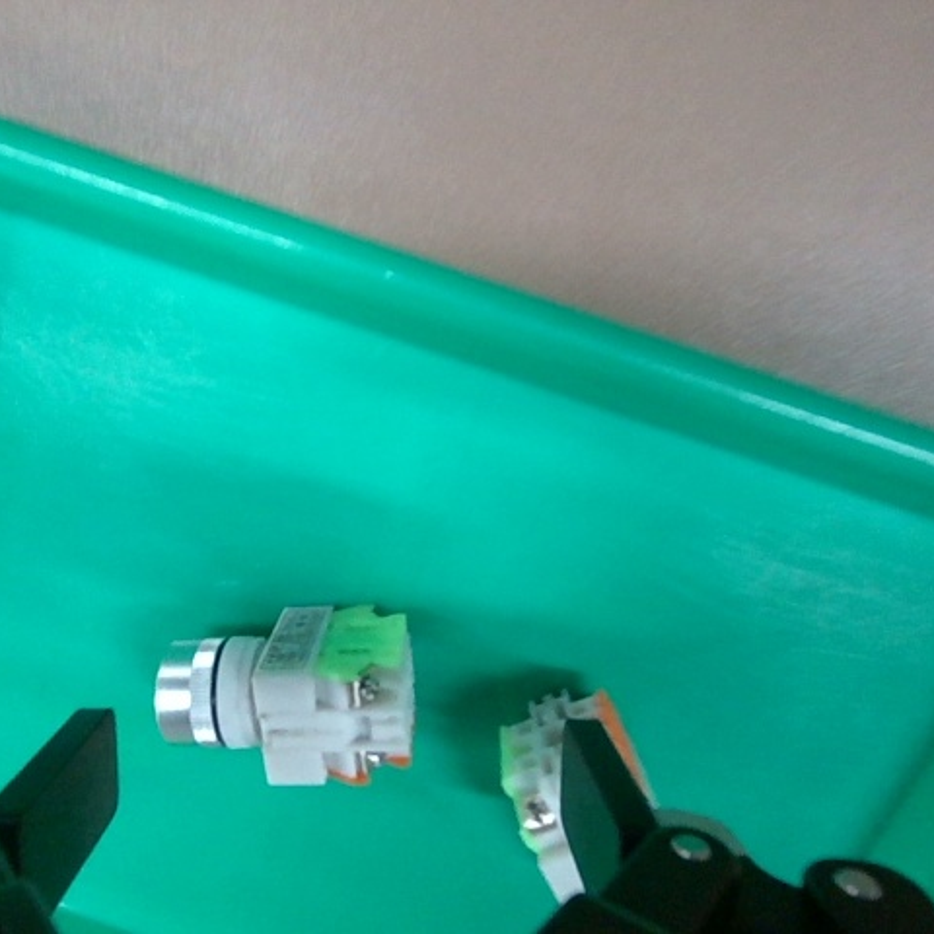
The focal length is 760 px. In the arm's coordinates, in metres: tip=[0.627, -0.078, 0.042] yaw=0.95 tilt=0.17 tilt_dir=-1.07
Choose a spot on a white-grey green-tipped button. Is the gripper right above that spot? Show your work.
White-grey green-tipped button: pixel (294, 697)
Where the gripper would land: (345, 738)
Gap right in the image ≈ -0.010 m
Gap up in the image ≈ 0.011 m
Image right, in the arm's axes = (cos(yaw), sin(yaw)) = (cos(0.95), sin(0.95)) = (0.582, 0.813)
Image up, in the arm's axes = (-sin(yaw), cos(yaw)) = (-0.813, 0.582)
Move = gap right × image right + gap up × image up = -0.010 × (0.582, 0.813) + 0.011 × (-0.813, 0.582) = (-0.015, -0.002) m
New position = tip + move = (0.627, -0.078) + (-0.015, -0.002) = (0.612, -0.080) m
Distance to move = √((-0.015)² + (-0.002)²) = 0.015 m
Lined up (within 0.02 m)? 0.015 < 0.02, so yes
